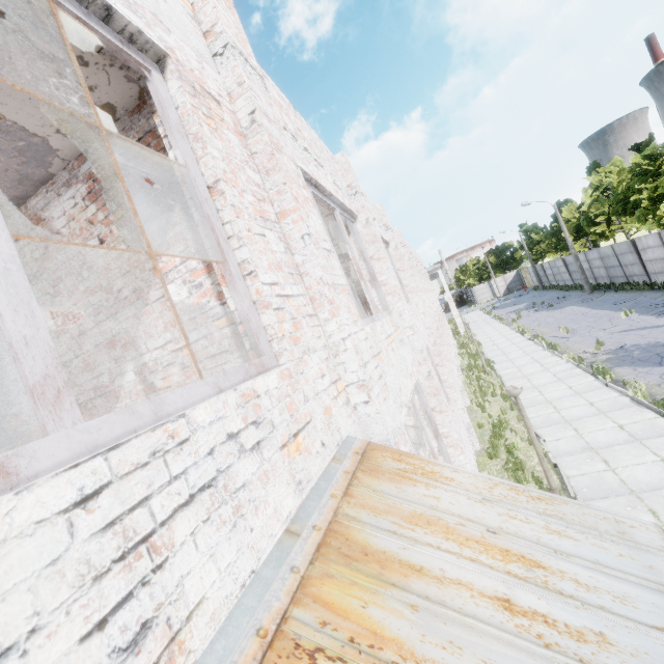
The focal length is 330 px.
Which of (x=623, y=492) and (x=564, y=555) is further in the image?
(x=623, y=492)

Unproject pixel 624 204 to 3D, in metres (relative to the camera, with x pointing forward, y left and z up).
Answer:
(28.48, -25.06, 10.90)

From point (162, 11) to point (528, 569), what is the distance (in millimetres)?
4032

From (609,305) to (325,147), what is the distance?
2633 cm

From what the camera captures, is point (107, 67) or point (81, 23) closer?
point (81, 23)

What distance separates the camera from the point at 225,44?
282 cm

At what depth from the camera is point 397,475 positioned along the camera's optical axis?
210cm

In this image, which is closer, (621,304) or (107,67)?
(107,67)

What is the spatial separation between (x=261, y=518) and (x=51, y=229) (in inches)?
143

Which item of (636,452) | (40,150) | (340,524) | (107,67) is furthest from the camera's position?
(636,452)

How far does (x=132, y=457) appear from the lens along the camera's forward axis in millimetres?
1044

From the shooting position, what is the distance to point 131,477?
1.02 meters

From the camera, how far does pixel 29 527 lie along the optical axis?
776mm

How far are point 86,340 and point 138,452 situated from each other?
297cm

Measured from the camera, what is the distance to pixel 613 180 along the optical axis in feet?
104

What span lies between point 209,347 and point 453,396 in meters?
10.1

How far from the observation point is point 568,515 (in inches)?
76.5

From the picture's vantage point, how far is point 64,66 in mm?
2324

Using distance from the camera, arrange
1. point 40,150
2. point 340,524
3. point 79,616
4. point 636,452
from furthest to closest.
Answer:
point 636,452
point 40,150
point 340,524
point 79,616

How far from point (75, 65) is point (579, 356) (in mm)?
19523

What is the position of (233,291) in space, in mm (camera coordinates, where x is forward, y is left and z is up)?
(2162, 638, 267)

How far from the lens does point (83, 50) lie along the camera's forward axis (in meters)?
2.27

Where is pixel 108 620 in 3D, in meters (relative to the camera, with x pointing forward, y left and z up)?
(0.84, 0.57, -0.73)
